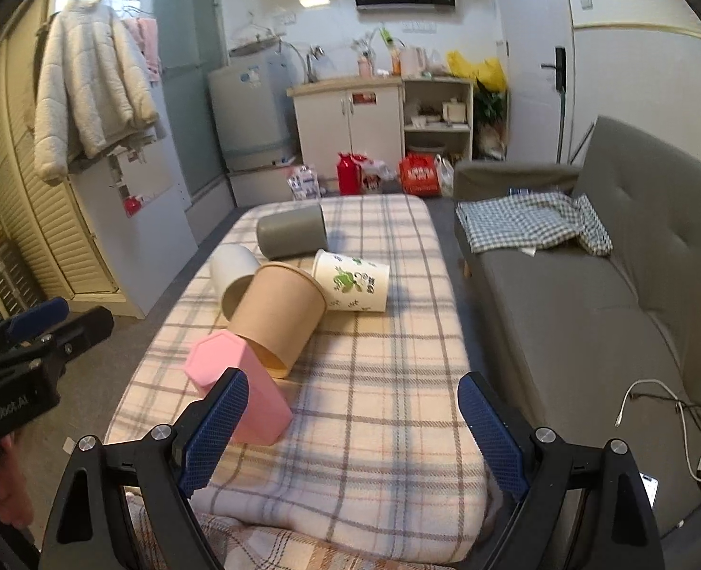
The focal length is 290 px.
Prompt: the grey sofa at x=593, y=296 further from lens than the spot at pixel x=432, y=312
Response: Yes

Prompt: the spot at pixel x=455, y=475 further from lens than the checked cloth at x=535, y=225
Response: No

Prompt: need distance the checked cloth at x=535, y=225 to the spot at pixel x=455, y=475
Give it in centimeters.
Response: 84.4 centimeters

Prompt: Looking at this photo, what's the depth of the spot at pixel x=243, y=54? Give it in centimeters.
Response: 163.8 centimeters

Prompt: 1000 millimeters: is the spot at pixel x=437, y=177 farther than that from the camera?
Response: Yes

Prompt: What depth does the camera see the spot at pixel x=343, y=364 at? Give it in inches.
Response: 11.4 inches

